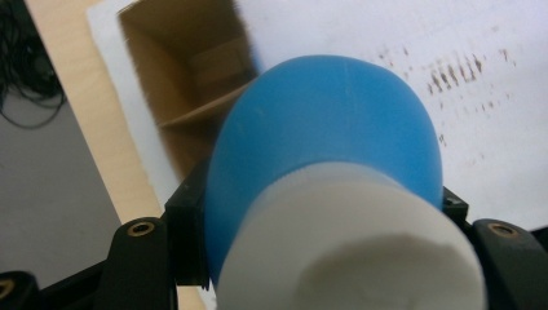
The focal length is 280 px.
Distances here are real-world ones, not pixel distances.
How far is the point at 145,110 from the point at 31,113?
1.144 metres

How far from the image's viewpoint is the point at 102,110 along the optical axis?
43.1 centimetres

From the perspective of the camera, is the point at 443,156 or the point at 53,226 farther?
the point at 53,226

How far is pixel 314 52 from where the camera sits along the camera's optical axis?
1.236 feet

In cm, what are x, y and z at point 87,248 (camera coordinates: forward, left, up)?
(123.3, 82.9, -41.4)

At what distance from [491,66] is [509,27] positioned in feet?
0.165

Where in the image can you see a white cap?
(349, 252)

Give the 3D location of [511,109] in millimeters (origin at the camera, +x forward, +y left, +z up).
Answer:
(366, -312, 61)

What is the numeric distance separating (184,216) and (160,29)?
0.251 metres

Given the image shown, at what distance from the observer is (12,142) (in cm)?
121.6

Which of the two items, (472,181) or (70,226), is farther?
(70,226)

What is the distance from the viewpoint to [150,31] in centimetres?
26.9

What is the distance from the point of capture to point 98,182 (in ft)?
3.914

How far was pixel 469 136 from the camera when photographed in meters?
0.374

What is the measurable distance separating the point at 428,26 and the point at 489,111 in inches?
5.46

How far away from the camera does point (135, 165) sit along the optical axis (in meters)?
0.437

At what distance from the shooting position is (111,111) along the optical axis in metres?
0.429

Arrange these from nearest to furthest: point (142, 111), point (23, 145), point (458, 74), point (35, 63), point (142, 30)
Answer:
1. point (142, 30)
2. point (458, 74)
3. point (142, 111)
4. point (35, 63)
5. point (23, 145)
